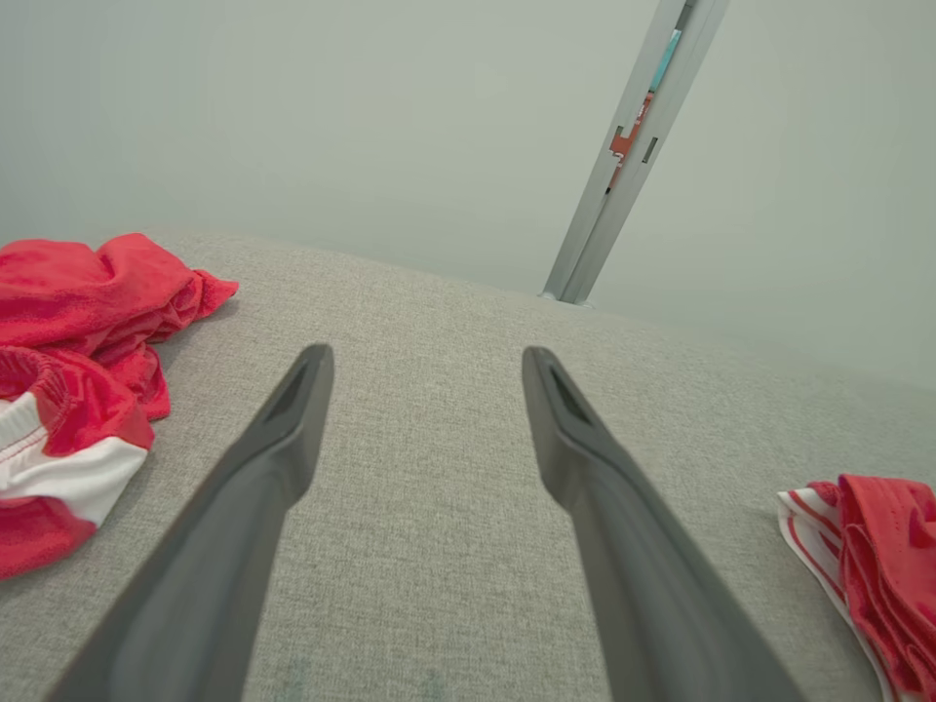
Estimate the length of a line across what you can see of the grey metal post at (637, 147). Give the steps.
Real span ≈ 7.7 cm
Opposite edges: (608, 135), (658, 157)
Span in the image = √((658 − 608)² + (157 − 135)²) = 55 px
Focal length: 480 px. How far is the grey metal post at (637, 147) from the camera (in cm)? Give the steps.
Depth = focal length × real span ÷ span in the image = 480 × 7.7 ÷ 55 = 67.2 cm
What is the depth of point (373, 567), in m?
0.193
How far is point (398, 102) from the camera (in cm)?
62.8
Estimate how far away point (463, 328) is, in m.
0.356
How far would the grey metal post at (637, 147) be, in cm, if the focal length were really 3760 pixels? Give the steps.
Depth = focal length × real span ÷ span in the image = 3760 × 7.7 ÷ 55 = 526.4 cm
